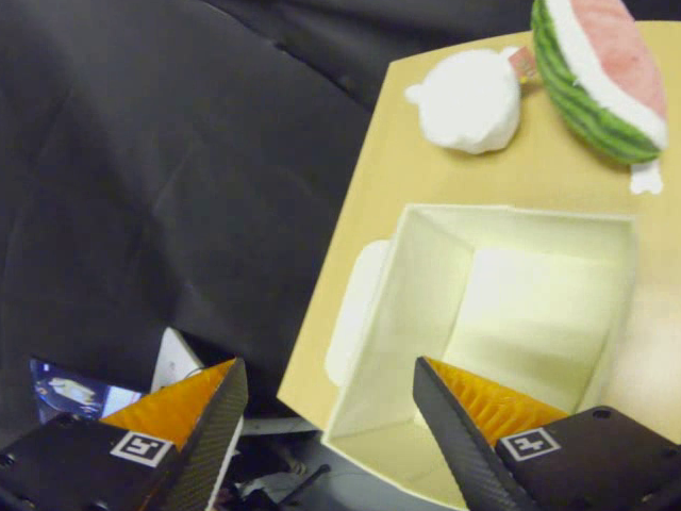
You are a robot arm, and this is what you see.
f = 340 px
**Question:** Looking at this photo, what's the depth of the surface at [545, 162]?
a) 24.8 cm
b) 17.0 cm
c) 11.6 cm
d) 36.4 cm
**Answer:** d

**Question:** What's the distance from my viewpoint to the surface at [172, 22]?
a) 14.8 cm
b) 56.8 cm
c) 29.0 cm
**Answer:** b

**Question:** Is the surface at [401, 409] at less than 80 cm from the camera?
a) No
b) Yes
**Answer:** b

